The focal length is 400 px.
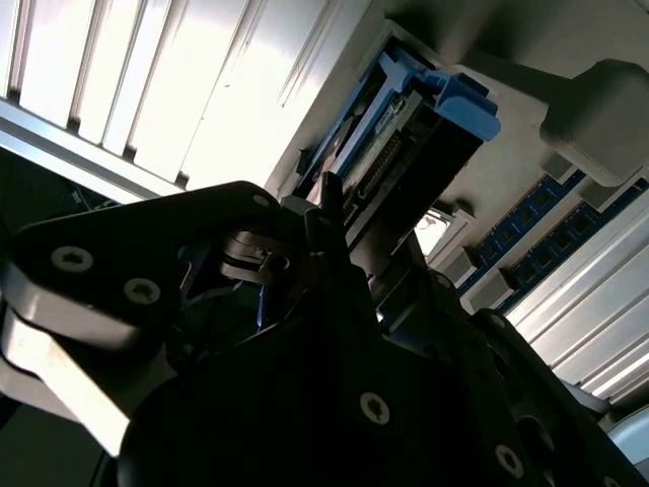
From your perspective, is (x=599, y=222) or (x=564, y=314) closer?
(x=599, y=222)

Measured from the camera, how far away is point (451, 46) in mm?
233

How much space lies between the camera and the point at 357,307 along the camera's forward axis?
8.6 centimetres

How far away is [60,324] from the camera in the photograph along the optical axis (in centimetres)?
6.6

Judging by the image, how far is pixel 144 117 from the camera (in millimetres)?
268

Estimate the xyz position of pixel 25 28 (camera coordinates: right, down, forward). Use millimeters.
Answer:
(-182, -130, 243)

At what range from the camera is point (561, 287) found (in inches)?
12.71

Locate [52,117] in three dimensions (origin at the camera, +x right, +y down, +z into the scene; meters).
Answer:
(-0.184, -0.085, 0.270)

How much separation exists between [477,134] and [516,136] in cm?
16.9

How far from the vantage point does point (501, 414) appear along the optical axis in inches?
3.00

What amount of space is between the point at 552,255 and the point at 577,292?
7.4 centimetres

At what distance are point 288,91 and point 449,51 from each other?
10.0 centimetres

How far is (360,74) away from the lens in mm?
232

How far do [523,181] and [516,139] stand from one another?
0.030 meters

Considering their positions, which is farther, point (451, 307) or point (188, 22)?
point (188, 22)

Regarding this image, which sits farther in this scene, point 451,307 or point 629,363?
point 629,363

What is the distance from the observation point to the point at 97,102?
26.4 centimetres

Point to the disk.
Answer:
(406, 133)
